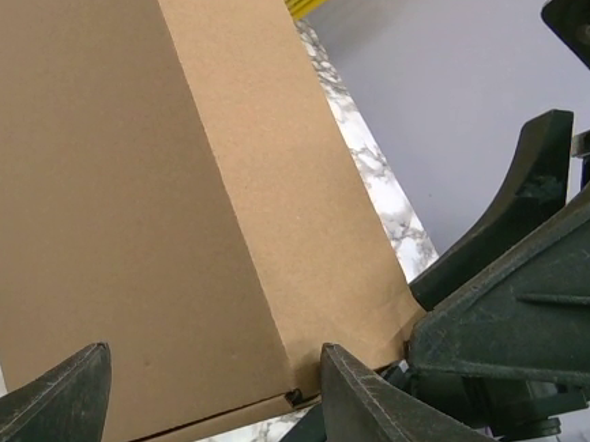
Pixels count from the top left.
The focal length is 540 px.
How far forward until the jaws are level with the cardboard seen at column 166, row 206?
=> 5.0 centimeters.
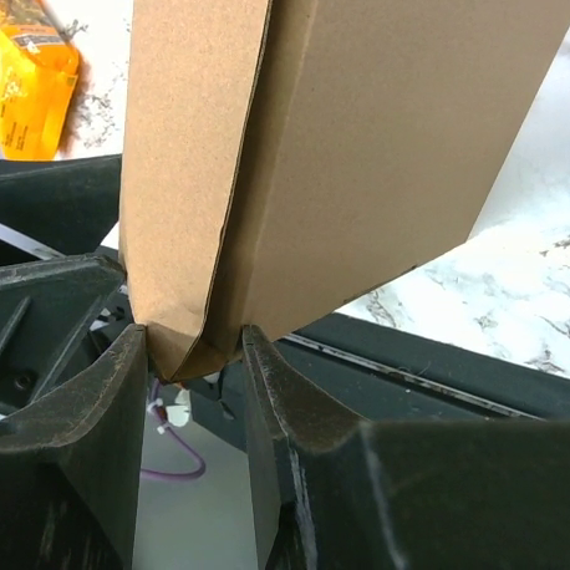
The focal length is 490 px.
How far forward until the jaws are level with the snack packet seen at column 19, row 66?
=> 36.9 centimeters.
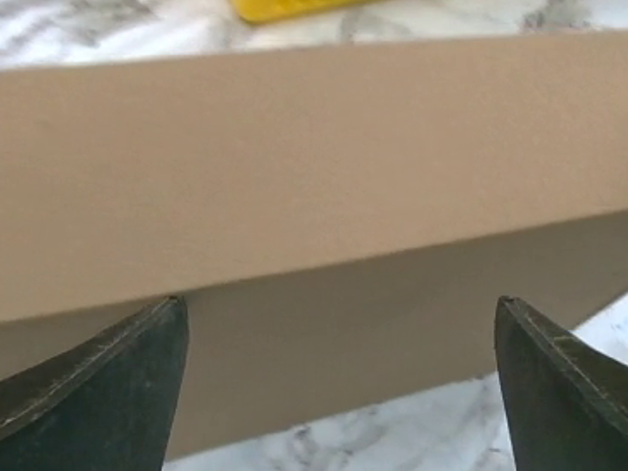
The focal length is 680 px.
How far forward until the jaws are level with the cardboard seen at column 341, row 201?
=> 3.2 centimeters.
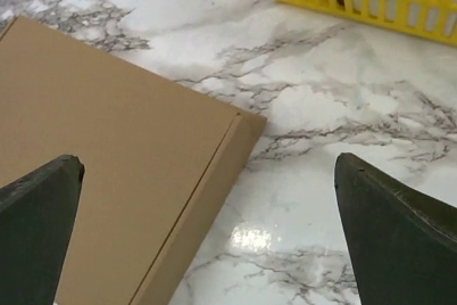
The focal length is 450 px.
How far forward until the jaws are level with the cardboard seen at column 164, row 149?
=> 11.2 centimeters.
